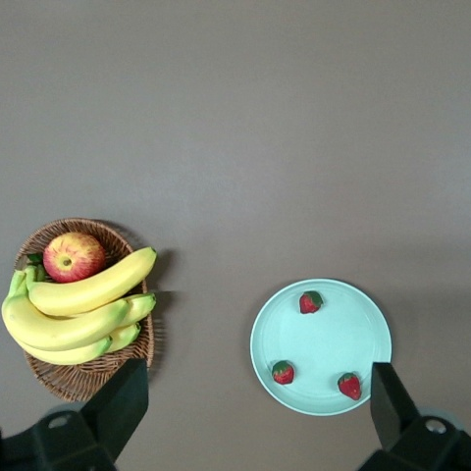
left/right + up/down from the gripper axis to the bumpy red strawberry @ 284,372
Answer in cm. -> Go 1.0cm to the right and 16.1cm down.
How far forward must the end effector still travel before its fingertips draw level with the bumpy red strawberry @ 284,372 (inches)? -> I'd say 14.5in.
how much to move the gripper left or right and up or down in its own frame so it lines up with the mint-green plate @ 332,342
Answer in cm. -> It's 8.0cm to the right and 12.3cm down.
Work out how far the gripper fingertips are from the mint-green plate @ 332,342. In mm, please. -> Looks like 409mm.
